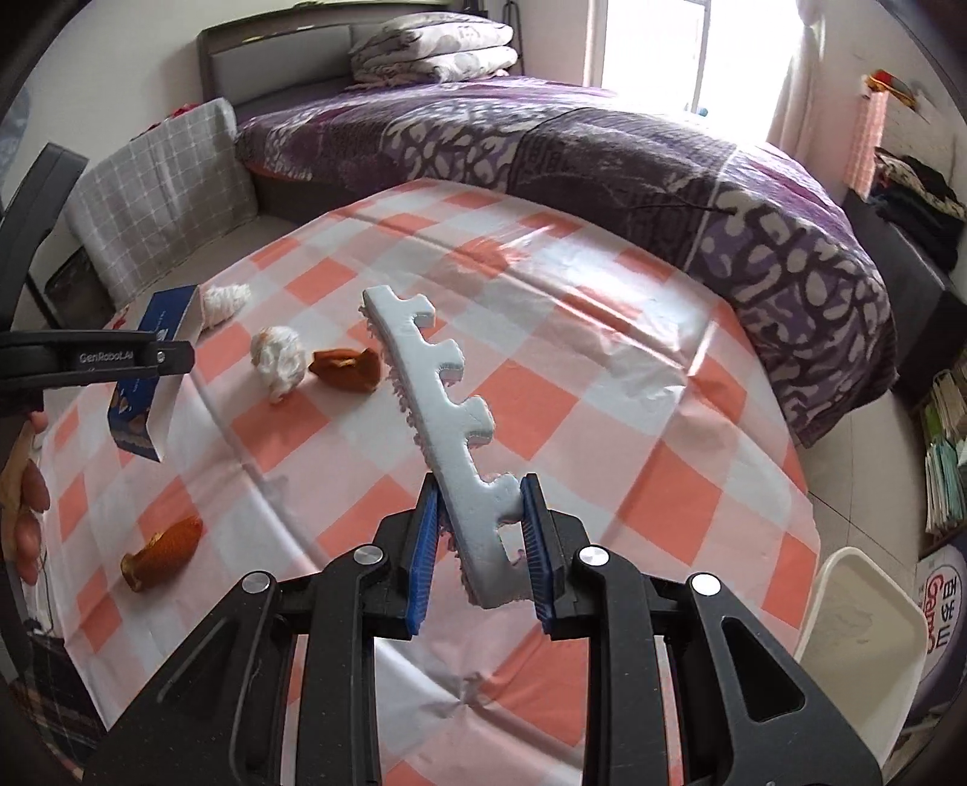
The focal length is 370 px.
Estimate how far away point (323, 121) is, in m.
0.636
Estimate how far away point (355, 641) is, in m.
0.051
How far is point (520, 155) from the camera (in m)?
0.423
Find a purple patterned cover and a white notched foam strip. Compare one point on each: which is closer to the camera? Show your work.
Purple patterned cover: pixel (773, 243), depth: about 29.1 cm
White notched foam strip: pixel (478, 506), depth: about 10.6 cm
Compare the depths: 10.6 < 29.1
Closer to the camera: white notched foam strip
